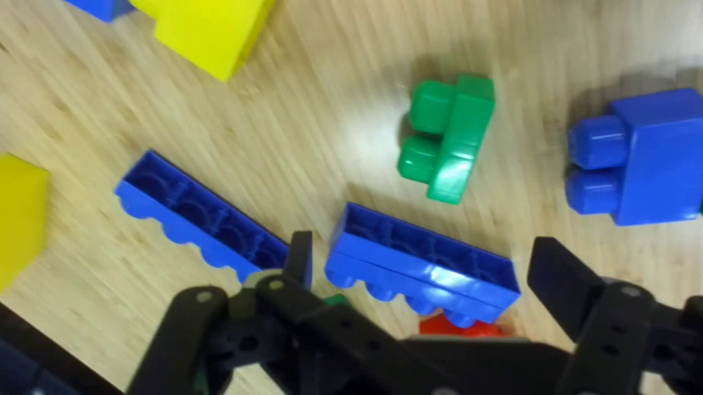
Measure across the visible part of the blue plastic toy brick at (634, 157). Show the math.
Actual size ~ 6.8 cm
Edges: (634, 97), (634, 224)
Size in pixels = 224 - 97 = 127 px
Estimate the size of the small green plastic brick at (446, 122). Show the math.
Actual size ~ 6.1 cm
Edges: (426, 183), (462, 75)
Size in pixels = sqrt((462 - 426)**2 + (183 - 75)**2) = 114 px
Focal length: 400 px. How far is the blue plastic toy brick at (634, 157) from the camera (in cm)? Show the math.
Depth = focal length * actual size / size in pixels = 400 * 6.8 / 127 = 21.4 cm
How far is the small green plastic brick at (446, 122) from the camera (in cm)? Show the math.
Depth = focal length * actual size / size in pixels = 400 * 6.1 / 114 = 21.4 cm
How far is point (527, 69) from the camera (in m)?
0.21
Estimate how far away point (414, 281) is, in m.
0.28
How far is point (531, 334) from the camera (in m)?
0.34
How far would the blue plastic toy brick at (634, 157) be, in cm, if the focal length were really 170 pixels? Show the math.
Depth = focal length * actual size / size in pixels = 170 * 6.8 / 127 = 9.1 cm
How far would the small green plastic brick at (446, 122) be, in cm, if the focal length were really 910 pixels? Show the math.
Depth = focal length * actual size / size in pixels = 910 * 6.1 / 114 = 48.7 cm
